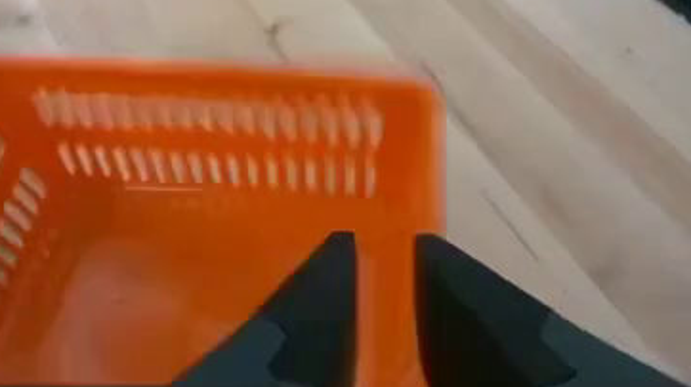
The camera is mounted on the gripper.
Please report the distance between the lens and the basket at pixel x=136, y=241. Round it. Reply in plain English. -> The distance from the camera to the basket at pixel x=136, y=241 is 22 cm.
Find the distance between the surface at x=222, y=204 and the camera. Round it. Reply in plain English. -> The distance between the lens and the surface at x=222, y=204 is 23 cm.
Which is nearer to us in this shot, the surface at x=312, y=52 or the surface at x=132, y=151? Reply in plain English. -> When the surface at x=312, y=52 and the surface at x=132, y=151 are compared by distance to the camera, the closer is the surface at x=132, y=151.
Tell me the distance between the camera and the surface at x=302, y=44. Round it. Reply in plain English. -> The distance between the camera and the surface at x=302, y=44 comes out to 29 cm.
need distance the surface at x=222, y=204 to the basket at pixel x=136, y=241
Round it. Reply in plain English. -> The surface at x=222, y=204 and the basket at pixel x=136, y=241 are 3 cm apart.
